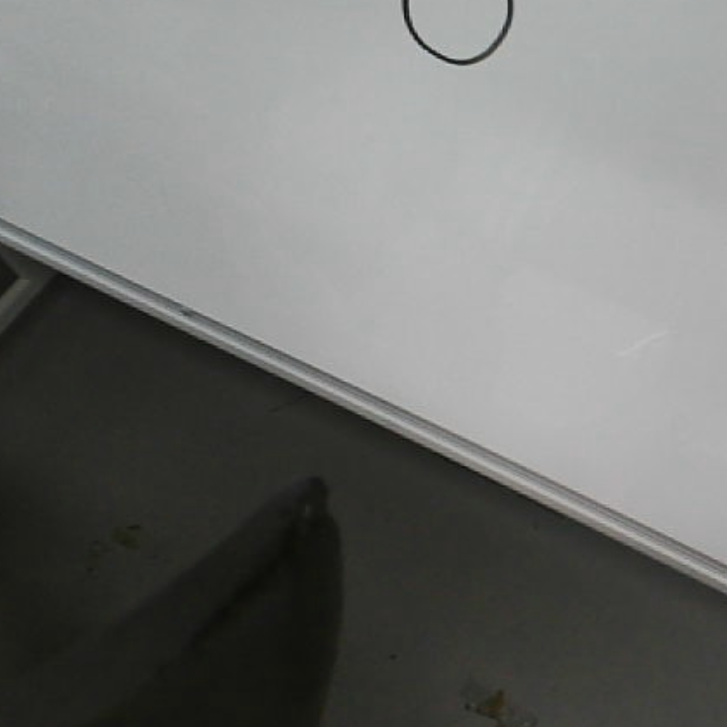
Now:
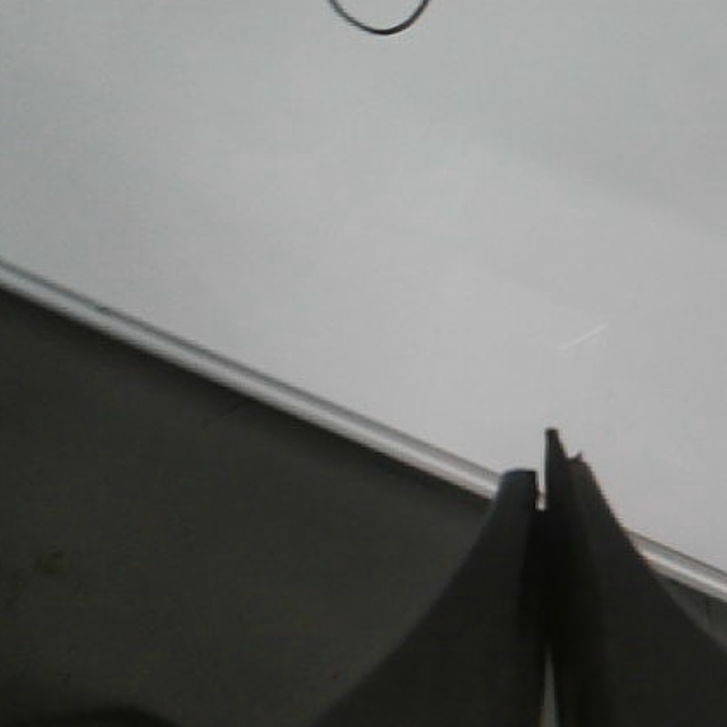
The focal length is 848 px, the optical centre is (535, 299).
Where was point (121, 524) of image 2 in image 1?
[193, 500]
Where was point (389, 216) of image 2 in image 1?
[460, 237]
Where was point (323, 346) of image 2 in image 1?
[393, 356]
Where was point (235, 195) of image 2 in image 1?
[314, 211]
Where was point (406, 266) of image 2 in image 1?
[475, 285]
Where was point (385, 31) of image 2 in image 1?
[465, 62]
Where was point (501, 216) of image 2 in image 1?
[569, 241]
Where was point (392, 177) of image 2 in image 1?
[465, 199]
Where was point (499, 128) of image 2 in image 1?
[571, 157]
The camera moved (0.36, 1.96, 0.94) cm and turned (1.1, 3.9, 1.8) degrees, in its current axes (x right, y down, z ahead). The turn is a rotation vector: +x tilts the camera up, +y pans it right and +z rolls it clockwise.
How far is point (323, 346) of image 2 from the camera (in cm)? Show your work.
In image 1: (393, 356)
Lens distortion: small
Corrected for the turn = (393, 356) rotated by (-1.1, -3.9, -1.8) degrees = (335, 379)
Parallax in y = 379 - 346 = 33 px
Pixels from centre = 379 - 299 = 80 px
Depth = (focal length * move down - pixels from centre * move ahead) / parallax = (848 * 1.96 - 80 * 0.94) / 33 = (1662.08 - 75.2) / 33 = 1586.88 / 33 = 48.1 cm
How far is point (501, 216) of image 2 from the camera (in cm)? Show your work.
In image 1: (569, 241)
Lens distortion: small
Corrected for the turn = (569, 241) rotated by (-1.1, -3.9, -1.8) degrees = (510, 257)
Parallax in y = 257 - 216 = 41 px
Pixels from centre = 257 - 299 = -42 px
Depth = (focal length * move down - pixels from centre * move ahead) / parallax = (848 * 1.96 - (-42) * 0.94) / 41 = (1662.08 - (-39.48)) / 41 = 1701.56 / 41 = 41.5 cm
